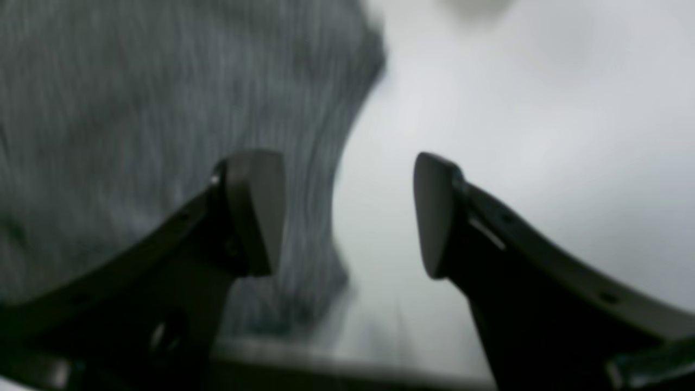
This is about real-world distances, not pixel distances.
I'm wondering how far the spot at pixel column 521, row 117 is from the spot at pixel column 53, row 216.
They're about 11.8 inches apart.
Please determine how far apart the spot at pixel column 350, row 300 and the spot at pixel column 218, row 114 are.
Looks like 5.4 inches.
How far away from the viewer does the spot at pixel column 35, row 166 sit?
That's 6.0 inches.
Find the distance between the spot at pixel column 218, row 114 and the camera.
The depth is 7.1 inches.
